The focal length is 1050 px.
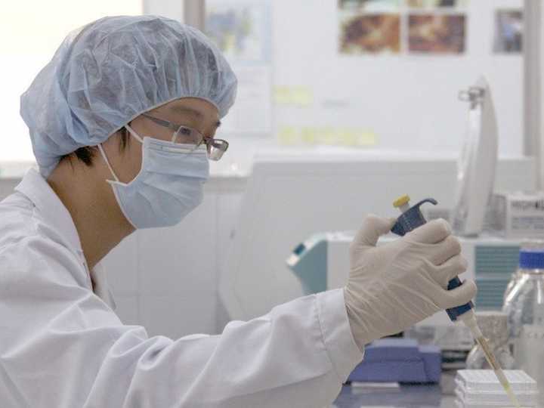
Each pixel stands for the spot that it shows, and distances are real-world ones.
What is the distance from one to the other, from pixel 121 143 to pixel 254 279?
1313 millimetres

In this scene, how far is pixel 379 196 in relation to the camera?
8.92ft

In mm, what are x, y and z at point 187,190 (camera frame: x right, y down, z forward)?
(-124, -20, 1556)

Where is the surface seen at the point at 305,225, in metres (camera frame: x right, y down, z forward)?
(0.09, 0.06, 2.73)

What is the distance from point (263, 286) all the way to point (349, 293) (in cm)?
162

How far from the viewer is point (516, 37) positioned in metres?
5.07

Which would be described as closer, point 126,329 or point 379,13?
point 126,329

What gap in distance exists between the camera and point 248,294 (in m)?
2.75

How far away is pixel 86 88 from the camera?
1440 mm

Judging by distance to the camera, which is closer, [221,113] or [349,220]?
[221,113]

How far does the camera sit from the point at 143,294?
10.5 feet

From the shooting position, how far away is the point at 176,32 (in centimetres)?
150

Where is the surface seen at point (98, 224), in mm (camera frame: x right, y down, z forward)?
(-240, 29, 1462)

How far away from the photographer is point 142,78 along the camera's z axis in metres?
1.43

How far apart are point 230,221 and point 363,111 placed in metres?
2.00

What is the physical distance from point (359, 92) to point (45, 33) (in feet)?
6.21

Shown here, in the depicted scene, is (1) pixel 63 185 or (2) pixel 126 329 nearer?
(2) pixel 126 329

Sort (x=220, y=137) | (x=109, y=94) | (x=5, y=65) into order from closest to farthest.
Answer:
(x=109, y=94), (x=5, y=65), (x=220, y=137)

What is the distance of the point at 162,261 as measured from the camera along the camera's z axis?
320 cm

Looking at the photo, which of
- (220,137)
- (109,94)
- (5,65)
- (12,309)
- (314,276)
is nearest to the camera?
(12,309)

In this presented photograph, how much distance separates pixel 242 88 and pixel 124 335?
13.0 ft

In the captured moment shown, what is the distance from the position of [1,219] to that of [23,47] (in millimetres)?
2495

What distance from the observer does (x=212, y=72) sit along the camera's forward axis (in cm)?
151
